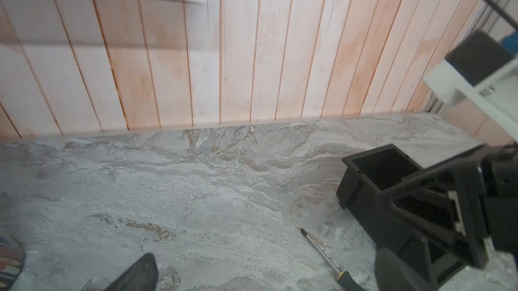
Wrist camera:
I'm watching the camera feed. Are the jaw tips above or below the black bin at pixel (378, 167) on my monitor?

Below

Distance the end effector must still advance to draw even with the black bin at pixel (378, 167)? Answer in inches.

Approx. 9.8 in

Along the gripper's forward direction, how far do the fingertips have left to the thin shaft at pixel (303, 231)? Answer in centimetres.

Approx. 16.5 cm

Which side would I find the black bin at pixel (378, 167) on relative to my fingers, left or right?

Right

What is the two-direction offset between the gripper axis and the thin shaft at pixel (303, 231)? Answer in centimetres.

5.3 cm to the right; 17.5 cm down

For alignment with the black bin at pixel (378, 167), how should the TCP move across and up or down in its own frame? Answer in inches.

7.5 in to the right; 5.0 in down

